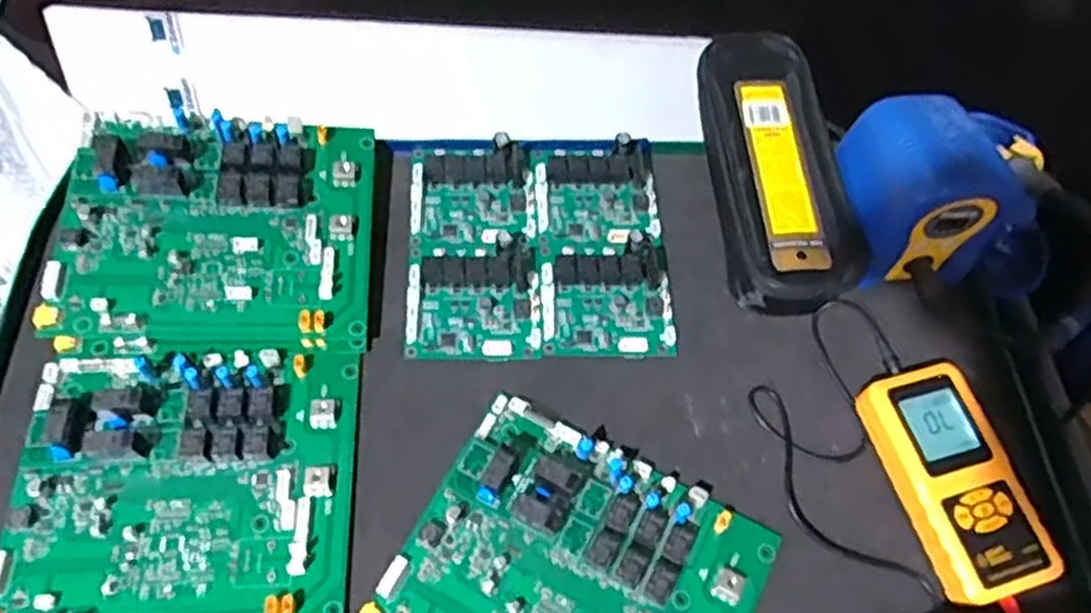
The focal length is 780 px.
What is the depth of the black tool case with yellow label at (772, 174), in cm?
59.3
